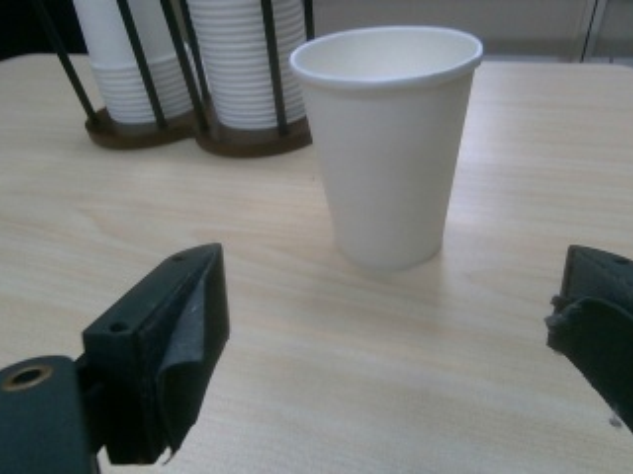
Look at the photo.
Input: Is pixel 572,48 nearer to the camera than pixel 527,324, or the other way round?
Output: pixel 527,324
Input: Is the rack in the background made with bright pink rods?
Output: No, its rods are dark.
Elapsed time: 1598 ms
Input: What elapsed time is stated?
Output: 1598 ms
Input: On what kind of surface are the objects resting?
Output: They are resting on a light tabletop with a wood-grain appearance.
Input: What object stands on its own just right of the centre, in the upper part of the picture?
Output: It is a plain white disposable cup.
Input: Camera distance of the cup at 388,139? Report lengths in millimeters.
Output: 153
